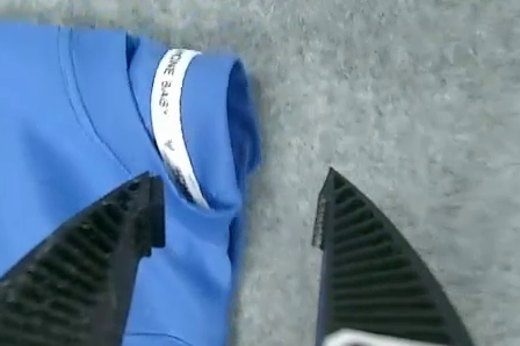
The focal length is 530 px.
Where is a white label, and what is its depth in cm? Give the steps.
Pixel: (172, 119)
Edges: (173, 49), (180, 184)
Size in pixels = √((180 − 173)² + (184 − 49)²) = 135 px
Physical size ≈ 5.2 cm
Depth = focal length × physical size / size in pixels = 530 × 5.2 / 135 = 20.4 cm
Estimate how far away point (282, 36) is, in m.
0.215
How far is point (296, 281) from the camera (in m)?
0.228
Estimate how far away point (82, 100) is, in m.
0.202
